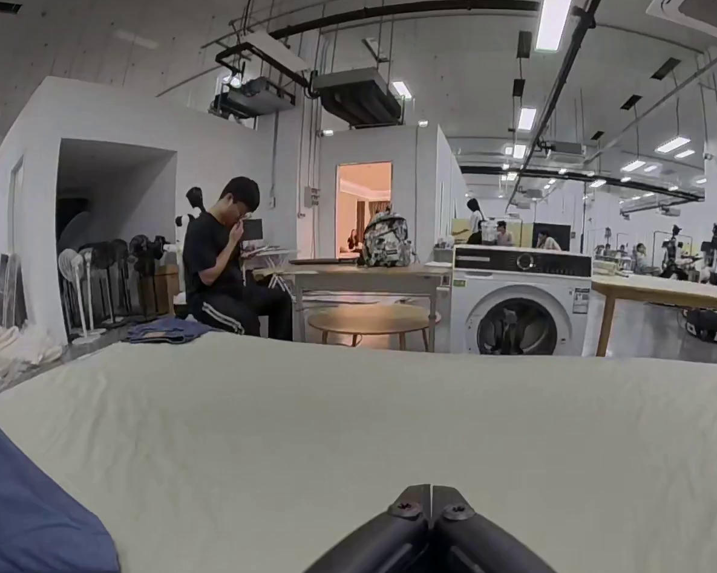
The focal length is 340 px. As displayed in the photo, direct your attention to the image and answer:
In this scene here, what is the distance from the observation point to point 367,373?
0.776m

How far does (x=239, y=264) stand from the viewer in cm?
201.4

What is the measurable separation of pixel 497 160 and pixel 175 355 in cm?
854.8

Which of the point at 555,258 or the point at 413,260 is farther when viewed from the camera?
the point at 413,260

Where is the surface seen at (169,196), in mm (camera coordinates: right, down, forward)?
(-2886, -1405, 4712)

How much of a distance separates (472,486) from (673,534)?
0.871ft

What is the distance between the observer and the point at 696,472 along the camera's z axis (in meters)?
0.268

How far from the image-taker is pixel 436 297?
167.0 centimetres

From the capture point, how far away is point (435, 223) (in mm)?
6320

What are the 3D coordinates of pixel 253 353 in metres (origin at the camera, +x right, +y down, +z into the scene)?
(-0.299, 0.180, 0.940)

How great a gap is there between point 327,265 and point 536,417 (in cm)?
146.0

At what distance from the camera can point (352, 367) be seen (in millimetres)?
828

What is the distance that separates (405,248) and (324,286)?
1.465 feet

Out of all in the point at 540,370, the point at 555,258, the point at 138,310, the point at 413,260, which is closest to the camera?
the point at 540,370

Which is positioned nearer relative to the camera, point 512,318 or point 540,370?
point 540,370

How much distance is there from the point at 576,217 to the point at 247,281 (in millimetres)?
7440

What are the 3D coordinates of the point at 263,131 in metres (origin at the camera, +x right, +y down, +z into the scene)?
(-1.951, -3.051, 6.331)

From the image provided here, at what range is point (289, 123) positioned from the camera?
243.27 inches

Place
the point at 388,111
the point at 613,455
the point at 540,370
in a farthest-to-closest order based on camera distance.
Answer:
the point at 388,111, the point at 540,370, the point at 613,455

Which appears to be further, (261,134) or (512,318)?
(261,134)

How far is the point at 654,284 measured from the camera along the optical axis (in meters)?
1.195

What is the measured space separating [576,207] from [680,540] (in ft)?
27.085

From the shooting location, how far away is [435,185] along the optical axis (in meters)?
6.296
